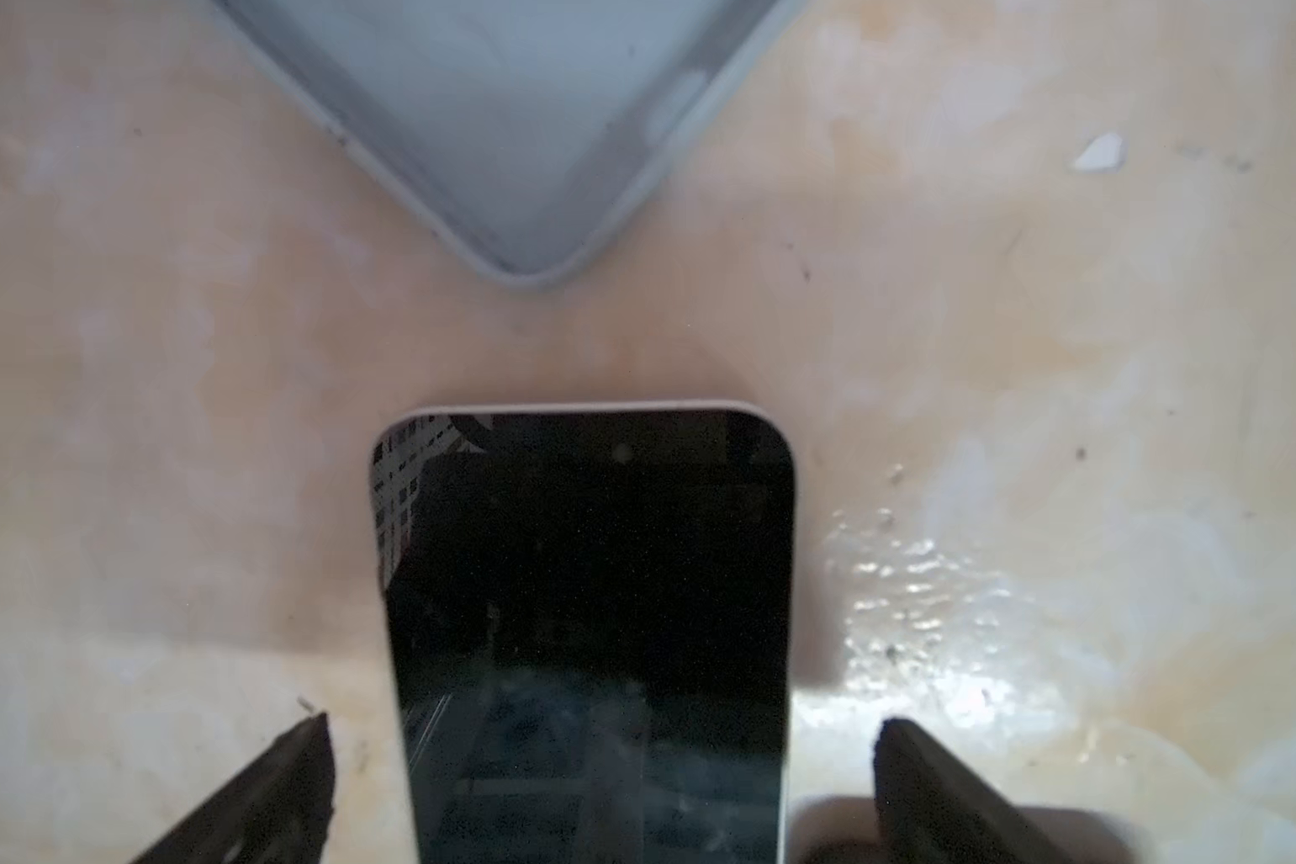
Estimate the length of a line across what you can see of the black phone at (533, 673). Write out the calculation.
Physical size ~ 7.6 cm
Edge pixels: (394, 673), (787, 673)
Apparent size = 787 - 394 = 393 px
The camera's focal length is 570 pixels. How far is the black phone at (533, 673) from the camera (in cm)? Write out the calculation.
Distance = focal length * physical size / apparent size = 570 * 7.6 / 393 = 11.0 cm
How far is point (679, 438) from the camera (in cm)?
9.8
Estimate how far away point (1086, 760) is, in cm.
10.8
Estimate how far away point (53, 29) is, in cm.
9.3
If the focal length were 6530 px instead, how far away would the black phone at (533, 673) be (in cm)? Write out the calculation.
Distance = focal length * physical size / apparent size = 6530 * 7.6 / 393 = 126.3 cm
